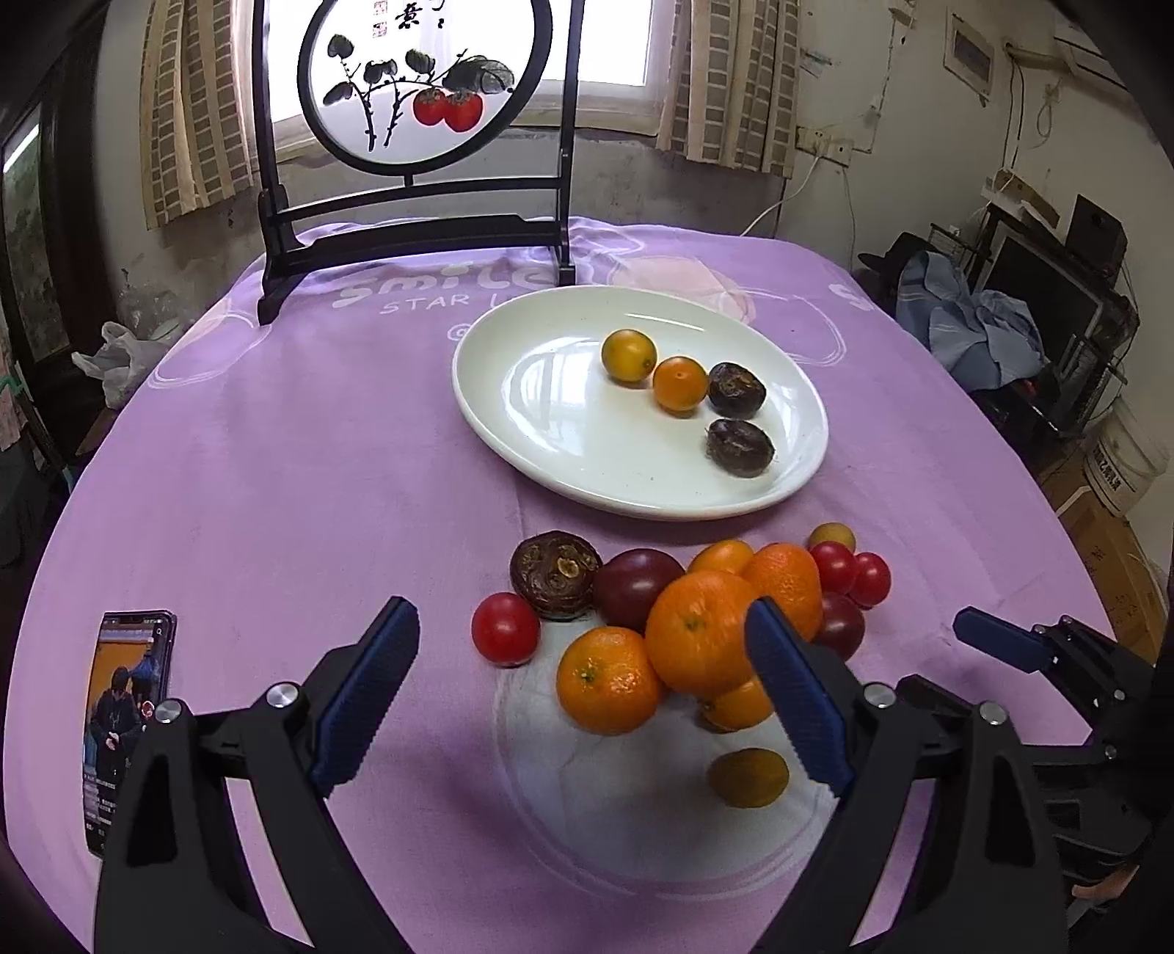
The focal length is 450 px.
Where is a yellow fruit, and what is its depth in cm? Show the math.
Location: (629, 352)
Opposite edges: (609, 336), (647, 374)
Apparent size = sqrt((647 - 609)^2 + (374 - 336)^2) = 54 px
Actual size: about 3.8 cm
Distance from the camera = focal length * actual size / apparent size = 450 * 3.8 / 54 = 31.7 cm
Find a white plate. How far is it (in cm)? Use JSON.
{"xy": [536, 392], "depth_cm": 30.2}
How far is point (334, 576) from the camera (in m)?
0.203
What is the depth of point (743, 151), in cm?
74.0
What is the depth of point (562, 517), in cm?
23.9
